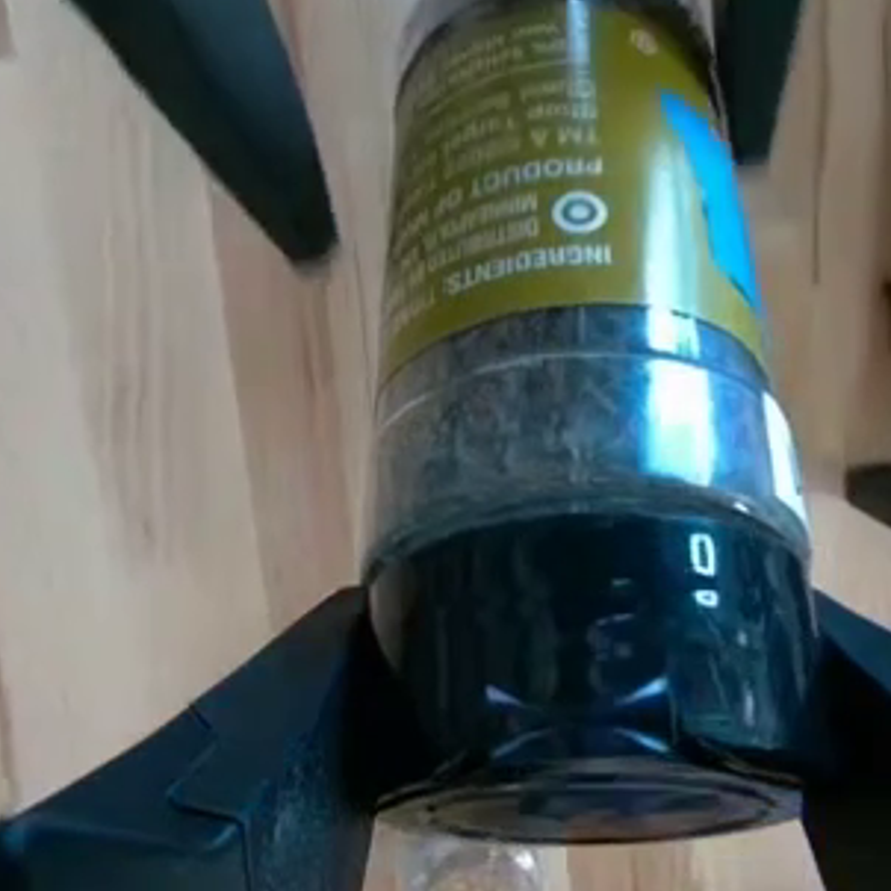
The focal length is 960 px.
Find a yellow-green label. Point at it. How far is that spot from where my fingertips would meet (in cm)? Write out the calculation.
Where the fingertips would meet: pixel (586, 626), depth ≈ 10.9 cm
Yellow-green label: pixel (544, 196), depth ≈ 9.8 cm
Ahead = object depth − fingertip depth = 9.8 − 10.9 = -1.1 cm
Right of the fingertips ≈ -0.5 cm
Down from the fingertips ≈ -4.6 cm
Total distance = √(ahead² + right² + down²) = √((-1.1)² + (-0.5)² + (-4.6)²) = 4.8 cm
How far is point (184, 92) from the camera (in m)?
0.121
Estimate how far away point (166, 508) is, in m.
0.283
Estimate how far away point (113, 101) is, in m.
0.255
